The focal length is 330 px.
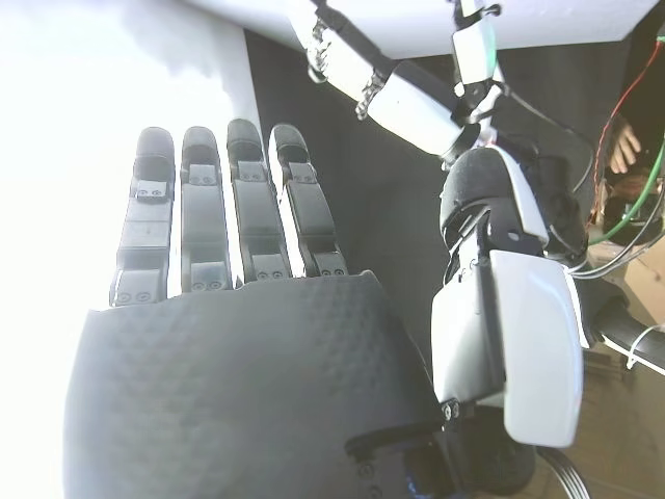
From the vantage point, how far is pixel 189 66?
1.388 ft
